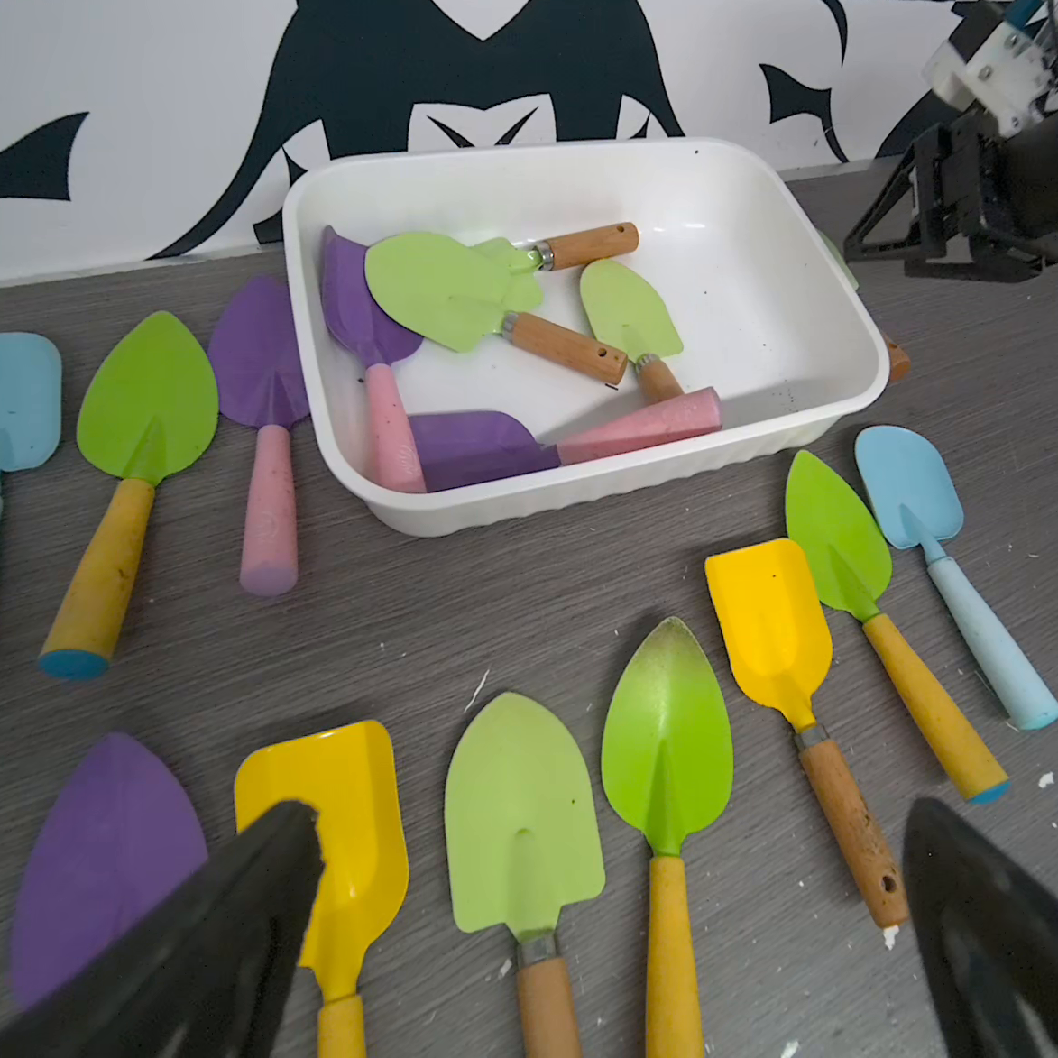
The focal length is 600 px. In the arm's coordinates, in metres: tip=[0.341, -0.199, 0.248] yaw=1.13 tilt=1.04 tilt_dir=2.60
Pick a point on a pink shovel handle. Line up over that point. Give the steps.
Pink shovel handle: at (267, 520)
Where the gripper would land: (517, 880)
Offset right in the picture ≈ -0.143 m
Offset up in the picture ≈ 0.151 m
Picture right, in the arm's axes = (cos(yaw), sin(yaw)) = (cos(1.13), sin(1.13)) = (0.427, 0.904)
Picture up, in the arm's axes = (-sin(yaw), cos(yaw)) = (-0.904, 0.427)
Move = offset right × picture right + offset up × picture up = -0.143 × (0.427, 0.904) + 0.151 × (-0.904, 0.427) = (-0.198, -0.065) m
Target = tip + move = (0.341, -0.199) + (-0.198, -0.065) = (0.143, -0.264) m
Length of the move = √((-0.198)² + (-0.065)²) = 0.208 m
Lined up before moving (within 0.02 m)? 0.208 ≥ 0.02, so no
